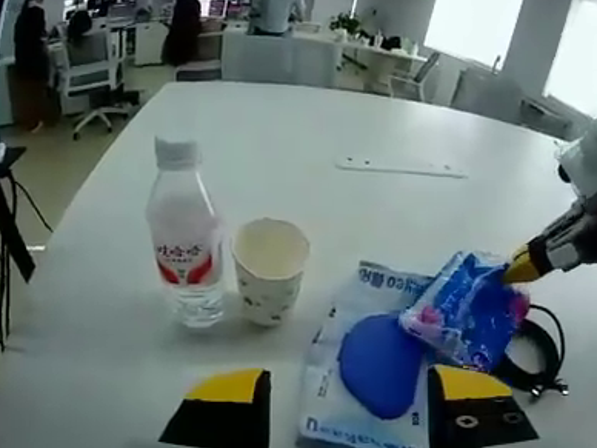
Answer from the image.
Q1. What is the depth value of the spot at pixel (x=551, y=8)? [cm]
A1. That's 176.2 cm.

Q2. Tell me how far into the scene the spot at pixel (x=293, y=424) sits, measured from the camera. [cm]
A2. About 21.7 cm.

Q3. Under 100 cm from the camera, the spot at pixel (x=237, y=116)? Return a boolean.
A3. true

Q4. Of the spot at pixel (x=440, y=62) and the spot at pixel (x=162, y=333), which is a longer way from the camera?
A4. The spot at pixel (x=440, y=62) is farther.

